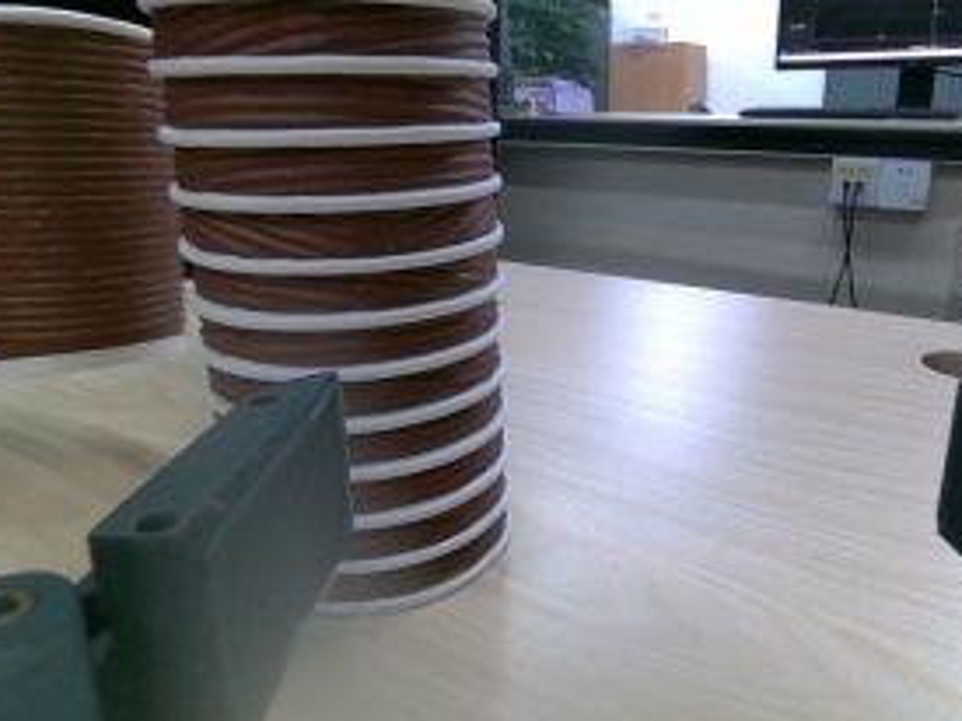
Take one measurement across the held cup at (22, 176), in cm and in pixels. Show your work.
Physical size: about 10.4 cm
Endpoints: (0, 6), (47, 357)
Apparent size = sqrt((47 - 0)^2 + (357 - 6)^2) = 354 px
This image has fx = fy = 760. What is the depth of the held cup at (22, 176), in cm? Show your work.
Distance from the camera = focal length * physical size / apparent size = 760 * 10.4 / 354 = 22.3 cm
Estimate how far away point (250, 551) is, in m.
0.072
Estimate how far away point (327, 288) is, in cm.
18.2
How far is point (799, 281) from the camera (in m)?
1.519
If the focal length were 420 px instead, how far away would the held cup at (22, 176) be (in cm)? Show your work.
Distance from the camera = focal length * physical size / apparent size = 420 * 10.4 / 354 = 12.3 cm
